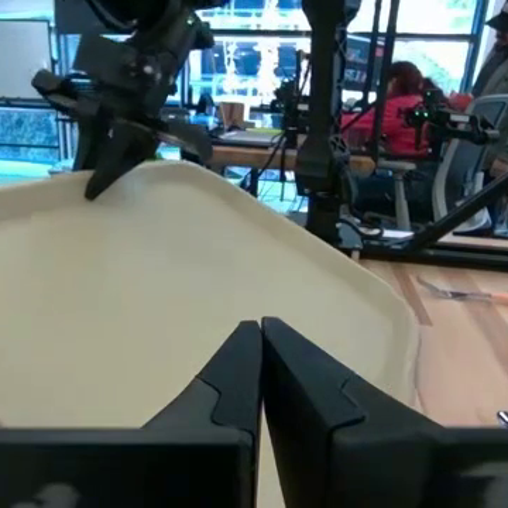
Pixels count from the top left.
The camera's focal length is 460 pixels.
**Do we move right or left to line up with the tray near column 0, row 305?
A. left
B. right**
A

**Along the direction of approach, how far does the tray near column 0, row 305 lie ahead of the tips?
A. 21.8 cm
B. 10.9 cm
C. 15.4 cm**
C

